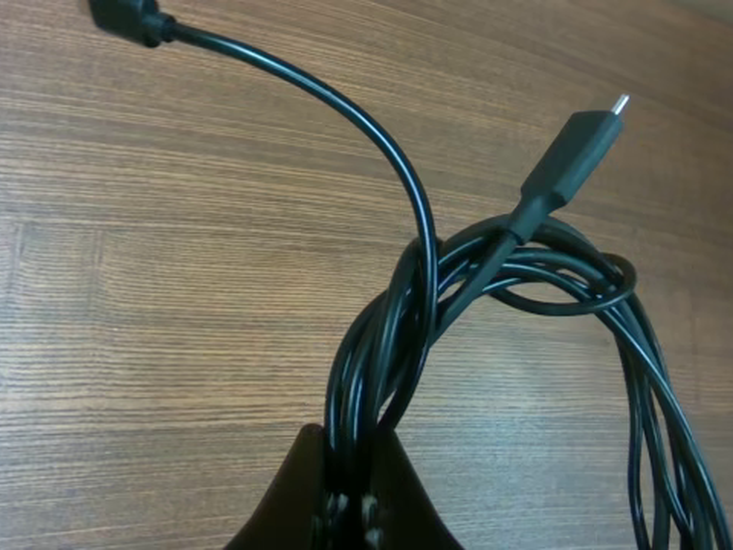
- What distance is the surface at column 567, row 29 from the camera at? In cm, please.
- 42.5 centimeters
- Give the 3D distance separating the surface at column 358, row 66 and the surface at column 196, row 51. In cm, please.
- 10.6 centimeters
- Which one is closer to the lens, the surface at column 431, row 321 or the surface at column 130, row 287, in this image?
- The surface at column 431, row 321
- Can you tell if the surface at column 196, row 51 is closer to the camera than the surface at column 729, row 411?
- Yes
